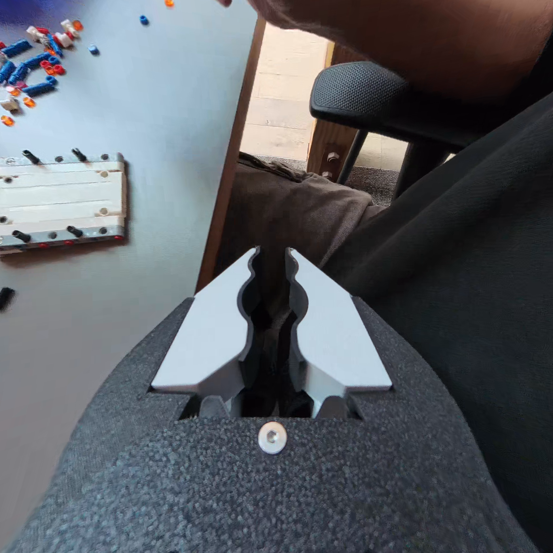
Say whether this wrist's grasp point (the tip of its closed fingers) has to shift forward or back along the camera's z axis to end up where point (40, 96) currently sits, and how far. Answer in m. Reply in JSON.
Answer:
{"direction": "forward", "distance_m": 0.056}

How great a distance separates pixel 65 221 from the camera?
0.542 feet

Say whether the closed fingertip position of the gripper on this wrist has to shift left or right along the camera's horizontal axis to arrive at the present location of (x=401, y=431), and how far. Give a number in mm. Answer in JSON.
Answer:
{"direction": "right", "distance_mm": 29}

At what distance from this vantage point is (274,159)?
1051 millimetres

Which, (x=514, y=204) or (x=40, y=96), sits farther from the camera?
(x=40, y=96)

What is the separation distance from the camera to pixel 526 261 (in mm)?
116

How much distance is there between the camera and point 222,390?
6.7cm

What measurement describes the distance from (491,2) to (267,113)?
113.3cm

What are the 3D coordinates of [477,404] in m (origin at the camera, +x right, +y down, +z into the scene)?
(0.101, 0.064, 0.116)

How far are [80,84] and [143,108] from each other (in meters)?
0.068

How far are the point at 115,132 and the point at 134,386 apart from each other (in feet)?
0.746

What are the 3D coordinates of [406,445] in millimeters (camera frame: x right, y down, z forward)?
(28, 36, 49)

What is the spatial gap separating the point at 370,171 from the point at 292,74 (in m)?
0.670

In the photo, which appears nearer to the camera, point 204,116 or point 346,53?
point 204,116

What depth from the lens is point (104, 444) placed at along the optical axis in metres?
0.052

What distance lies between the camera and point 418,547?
3.7 cm

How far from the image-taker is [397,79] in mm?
254

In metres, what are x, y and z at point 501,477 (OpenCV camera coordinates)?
(0.101, 0.090, 0.104)

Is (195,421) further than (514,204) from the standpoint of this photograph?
No

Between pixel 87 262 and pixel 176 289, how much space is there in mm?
70

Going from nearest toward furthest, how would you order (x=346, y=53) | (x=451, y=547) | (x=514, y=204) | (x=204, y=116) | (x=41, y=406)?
(x=451, y=547), (x=514, y=204), (x=41, y=406), (x=204, y=116), (x=346, y=53)

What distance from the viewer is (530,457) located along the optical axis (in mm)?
98

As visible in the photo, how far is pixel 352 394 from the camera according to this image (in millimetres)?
62

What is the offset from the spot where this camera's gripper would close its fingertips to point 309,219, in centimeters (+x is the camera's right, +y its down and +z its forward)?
(4.3, -6.0, 15.2)

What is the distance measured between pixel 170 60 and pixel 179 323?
0.875 ft

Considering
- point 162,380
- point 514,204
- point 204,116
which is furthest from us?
point 204,116

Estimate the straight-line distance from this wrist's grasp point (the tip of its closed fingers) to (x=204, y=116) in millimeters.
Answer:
149
